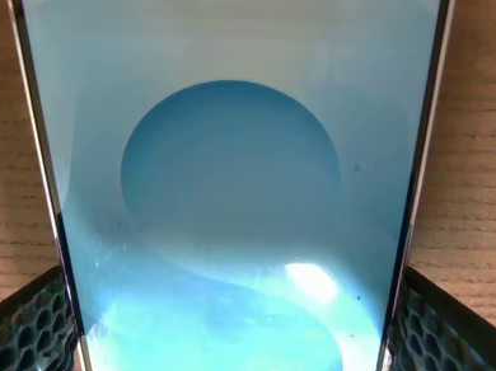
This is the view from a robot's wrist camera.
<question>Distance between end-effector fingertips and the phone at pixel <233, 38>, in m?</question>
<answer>0.059</answer>
